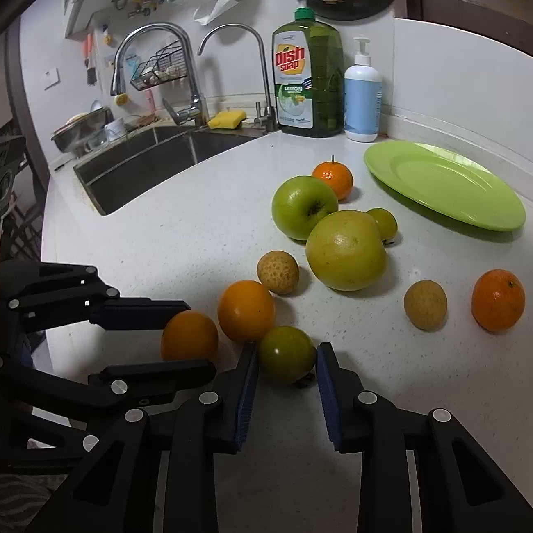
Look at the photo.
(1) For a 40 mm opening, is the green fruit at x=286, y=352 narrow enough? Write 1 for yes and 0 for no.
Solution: 1
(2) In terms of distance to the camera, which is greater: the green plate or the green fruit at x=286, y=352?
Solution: The green plate.
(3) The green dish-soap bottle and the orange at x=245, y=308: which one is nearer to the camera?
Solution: The orange.
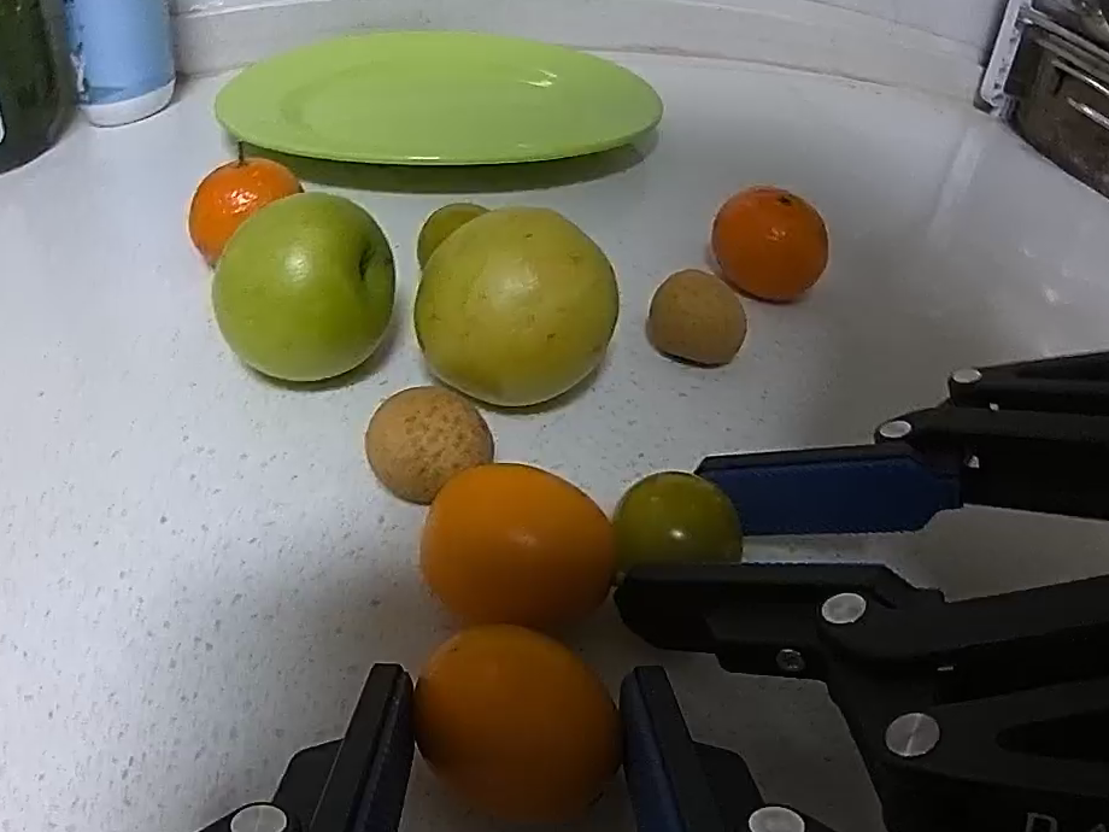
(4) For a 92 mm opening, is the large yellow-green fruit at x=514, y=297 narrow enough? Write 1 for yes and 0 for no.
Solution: 1
